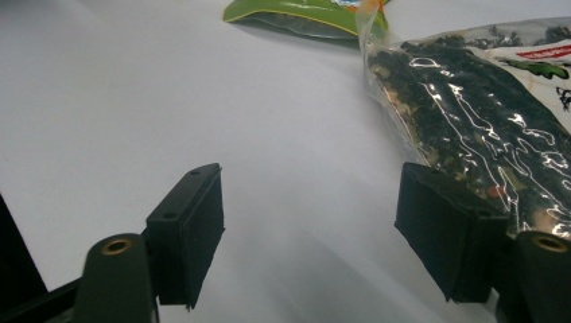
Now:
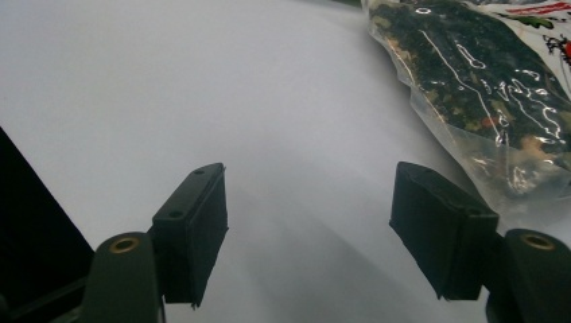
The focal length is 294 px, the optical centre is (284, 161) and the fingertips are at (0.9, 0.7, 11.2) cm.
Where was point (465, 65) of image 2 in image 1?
[467, 124]
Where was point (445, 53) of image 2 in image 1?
[446, 109]
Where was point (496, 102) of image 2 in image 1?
[503, 169]
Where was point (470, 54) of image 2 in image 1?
[474, 111]
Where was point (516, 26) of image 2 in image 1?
[525, 77]
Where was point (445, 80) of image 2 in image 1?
[446, 139]
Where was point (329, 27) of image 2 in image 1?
[328, 73]
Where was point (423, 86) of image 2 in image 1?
[422, 146]
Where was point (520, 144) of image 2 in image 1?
[531, 219]
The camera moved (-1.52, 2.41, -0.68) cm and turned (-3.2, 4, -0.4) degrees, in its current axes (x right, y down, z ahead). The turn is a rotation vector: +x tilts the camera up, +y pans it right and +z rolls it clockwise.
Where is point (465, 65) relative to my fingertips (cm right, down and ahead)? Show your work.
Match in image 1: (467, 124)
Lens distortion: small
Without the rotation = (467, 124) rotated by (3.2, -4, 0.4) degrees = (441, 110)
Shift in y = 110 - 65 = 45 px
Pixels from centre = 110 - 161 = -51 px
Depth = (focal length * move down - pixels from centre * move ahead) / shift = (294 * 2.41 - (-51) * (-0.68)) / 45 = (708.54 - 34.68) / 45 = 673.86 / 45 = 15.0 cm
Right of the camera = (x - centre x) * depth / focal length = (465 - 284) * 15.0 / 294 = 9.2 cm
Down from the camera = (y - centre y) * depth / focal length = (65 - 161) * 15.0 / 294 = -4.9 cm
From the fingertips = (right, down, depth) - fingertips = (9.2, -4.9, 15.0) - (0.9, 0.7, 11.2) = (8.3, -5.6, 3.8) cm
Between the fingers? no
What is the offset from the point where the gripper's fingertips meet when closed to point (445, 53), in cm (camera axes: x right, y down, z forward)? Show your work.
Match in image 1: (446, 109)
Lens distortion: small
Without the rotation = (446, 109) rotated by (3.2, -4, 0.4) degrees = (422, 95)
Shift in y = 95 - 53 = 42 px
Pixels from centre = 95 - 161 = -66 px
Depth = (focal length * move down - pixels from centre * move ahead) / shift = (294 * 2.41 - (-66) * (-0.68)) / 42 = (708.54 - 44.88) / 42 = 663.66 / 42 = 15.8 cm
Right of the camera = (x - centre x) * depth / focal length = (445 - 284) * 15.8 / 294 = 8.7 cm
Down from the camera = (y - centre y) * depth / focal length = (53 - 161) * 15.8 / 294 = -5.8 cm
From the fingertips = (right, down, depth) - fingertips = (8.7, -5.8, 15.8) - (0.9, 0.7, 11.2) = (7.8, -6.5, 4.6) cm
Between the fingers? no
